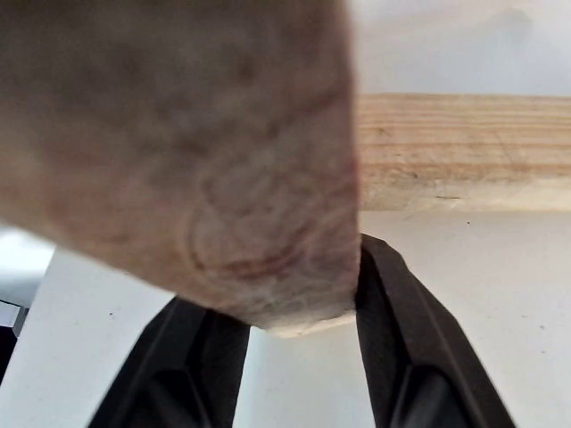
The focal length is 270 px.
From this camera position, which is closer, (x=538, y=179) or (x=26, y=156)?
(x=26, y=156)

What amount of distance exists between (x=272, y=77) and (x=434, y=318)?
5.7 centimetres

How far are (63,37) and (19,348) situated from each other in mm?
150

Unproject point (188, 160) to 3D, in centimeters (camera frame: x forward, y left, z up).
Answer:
(4.2, 1.6, 1.0)

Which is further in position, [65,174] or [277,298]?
[277,298]

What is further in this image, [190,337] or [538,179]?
[538,179]

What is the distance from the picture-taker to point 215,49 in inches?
1.41

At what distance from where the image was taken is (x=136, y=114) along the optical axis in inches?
1.48

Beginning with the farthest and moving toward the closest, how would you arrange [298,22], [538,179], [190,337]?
[538,179], [190,337], [298,22]

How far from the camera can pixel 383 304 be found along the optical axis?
0.199 ft

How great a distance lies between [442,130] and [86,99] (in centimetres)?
10.4

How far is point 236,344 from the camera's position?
0.072m

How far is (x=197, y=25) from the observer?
35 mm

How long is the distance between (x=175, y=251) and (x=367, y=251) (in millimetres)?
46

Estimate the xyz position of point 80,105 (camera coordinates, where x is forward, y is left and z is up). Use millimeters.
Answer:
(36, 28, 16)

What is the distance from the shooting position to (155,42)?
35mm

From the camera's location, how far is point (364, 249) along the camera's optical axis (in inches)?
2.82

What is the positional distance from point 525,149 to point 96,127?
0.126 metres

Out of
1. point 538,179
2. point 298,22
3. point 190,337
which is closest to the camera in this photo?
point 298,22

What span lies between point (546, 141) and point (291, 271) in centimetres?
10.7

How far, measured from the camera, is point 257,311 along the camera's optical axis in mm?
71

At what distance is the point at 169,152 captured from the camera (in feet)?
0.132

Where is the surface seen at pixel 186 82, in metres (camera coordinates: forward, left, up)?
(0.037, 0.014, 0.020)
